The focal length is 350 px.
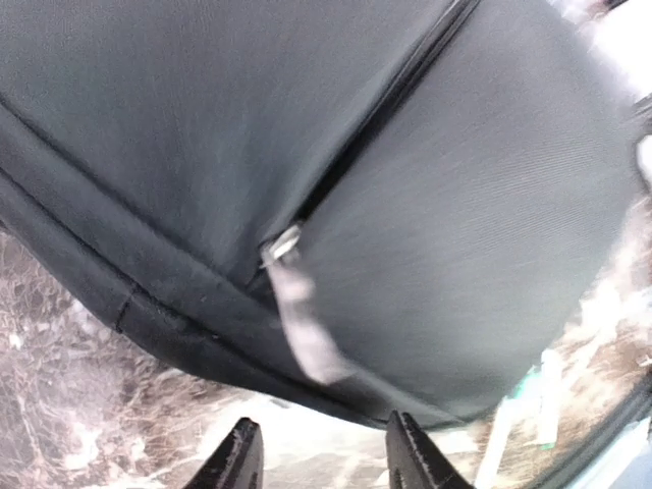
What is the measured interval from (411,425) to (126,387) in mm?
132

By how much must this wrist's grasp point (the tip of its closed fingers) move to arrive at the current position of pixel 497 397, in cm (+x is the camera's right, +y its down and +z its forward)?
(6.6, 0.3, 1.9)

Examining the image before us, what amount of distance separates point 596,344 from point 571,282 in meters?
0.26

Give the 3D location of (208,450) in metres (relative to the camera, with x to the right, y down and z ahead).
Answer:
(-0.055, 0.103, 0.149)

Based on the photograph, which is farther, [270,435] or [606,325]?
[606,325]

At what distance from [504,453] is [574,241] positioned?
199mm

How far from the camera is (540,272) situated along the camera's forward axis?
10.2cm

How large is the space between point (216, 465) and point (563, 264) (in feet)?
0.41

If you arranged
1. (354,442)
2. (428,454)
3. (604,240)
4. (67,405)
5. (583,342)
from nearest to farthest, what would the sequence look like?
(428,454) → (604,240) → (67,405) → (354,442) → (583,342)

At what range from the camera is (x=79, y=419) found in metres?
0.13

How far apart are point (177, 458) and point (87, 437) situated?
48mm

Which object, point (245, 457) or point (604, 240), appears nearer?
point (245, 457)

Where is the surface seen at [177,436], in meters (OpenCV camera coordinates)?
(-0.069, 0.094, 0.146)

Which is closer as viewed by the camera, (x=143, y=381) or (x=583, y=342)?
(x=143, y=381)

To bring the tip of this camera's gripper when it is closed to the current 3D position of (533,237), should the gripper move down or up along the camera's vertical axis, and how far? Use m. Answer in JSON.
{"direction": "up", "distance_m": 0.057}

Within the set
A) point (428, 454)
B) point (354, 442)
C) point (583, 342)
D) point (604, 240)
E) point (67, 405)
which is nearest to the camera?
point (428, 454)

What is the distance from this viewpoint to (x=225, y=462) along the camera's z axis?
0.224 ft

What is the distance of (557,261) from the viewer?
103 mm

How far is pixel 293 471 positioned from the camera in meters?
0.16

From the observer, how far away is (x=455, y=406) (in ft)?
0.37

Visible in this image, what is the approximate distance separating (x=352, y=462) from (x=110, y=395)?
134 mm

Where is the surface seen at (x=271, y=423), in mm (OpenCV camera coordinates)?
(-23, 90, 162)

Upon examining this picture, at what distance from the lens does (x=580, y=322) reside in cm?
25.2

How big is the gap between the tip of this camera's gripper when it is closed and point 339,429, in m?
0.09

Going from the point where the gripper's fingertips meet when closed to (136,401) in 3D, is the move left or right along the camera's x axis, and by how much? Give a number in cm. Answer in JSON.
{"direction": "left", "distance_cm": 9.0}

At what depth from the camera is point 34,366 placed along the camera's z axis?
12.6cm

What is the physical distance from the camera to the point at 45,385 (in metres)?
0.13
